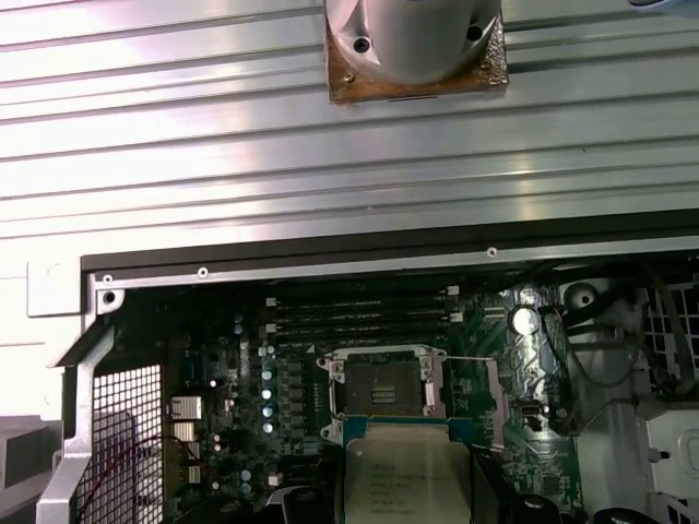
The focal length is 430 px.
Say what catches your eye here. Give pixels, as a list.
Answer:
- cpu cover (497, 393)

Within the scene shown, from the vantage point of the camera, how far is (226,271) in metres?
0.19

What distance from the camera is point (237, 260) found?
193 millimetres

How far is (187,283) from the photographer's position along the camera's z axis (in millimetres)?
190
